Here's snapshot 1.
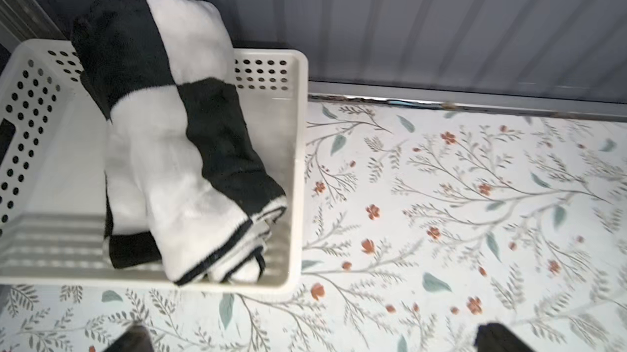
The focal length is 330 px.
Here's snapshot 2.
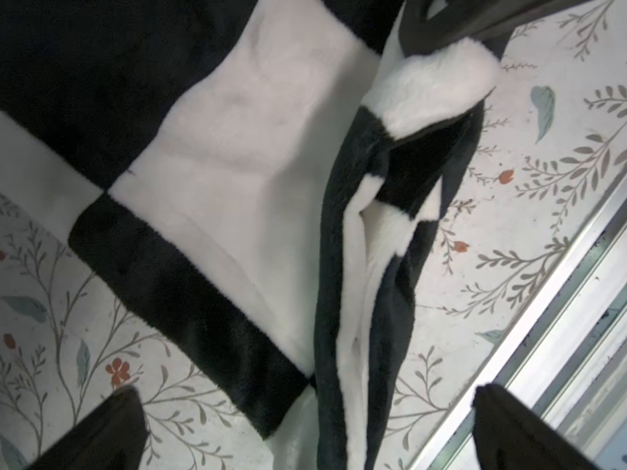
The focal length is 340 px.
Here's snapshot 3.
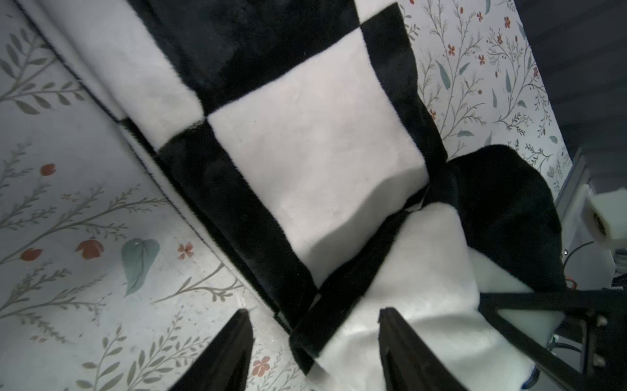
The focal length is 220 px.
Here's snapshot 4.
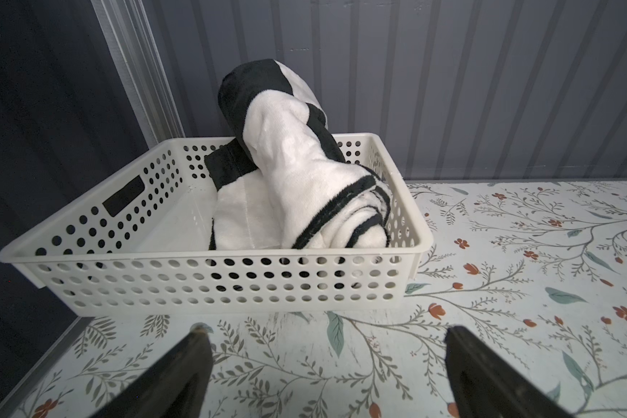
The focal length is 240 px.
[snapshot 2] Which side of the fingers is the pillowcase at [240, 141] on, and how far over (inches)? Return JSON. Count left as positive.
{"left_in": 1.3}
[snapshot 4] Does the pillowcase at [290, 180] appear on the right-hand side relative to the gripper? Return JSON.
{"estimate": false}
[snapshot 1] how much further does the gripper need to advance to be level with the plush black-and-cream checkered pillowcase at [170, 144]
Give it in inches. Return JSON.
{"estimate_in": 7.2}
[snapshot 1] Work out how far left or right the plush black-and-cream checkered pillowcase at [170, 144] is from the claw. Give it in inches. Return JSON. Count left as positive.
{"left_in": 4.5}
